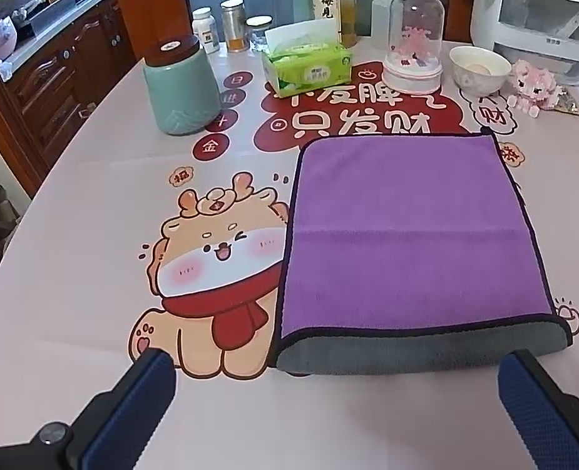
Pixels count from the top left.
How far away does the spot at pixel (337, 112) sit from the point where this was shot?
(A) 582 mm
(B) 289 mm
(A)
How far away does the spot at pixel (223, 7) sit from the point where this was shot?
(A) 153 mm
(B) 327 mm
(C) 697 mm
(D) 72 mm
(C)
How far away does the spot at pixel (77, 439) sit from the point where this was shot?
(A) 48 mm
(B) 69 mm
(B)
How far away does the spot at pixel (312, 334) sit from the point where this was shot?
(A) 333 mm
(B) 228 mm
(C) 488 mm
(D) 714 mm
(A)
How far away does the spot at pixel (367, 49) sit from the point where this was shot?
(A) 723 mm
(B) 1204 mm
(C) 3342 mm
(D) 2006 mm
(A)
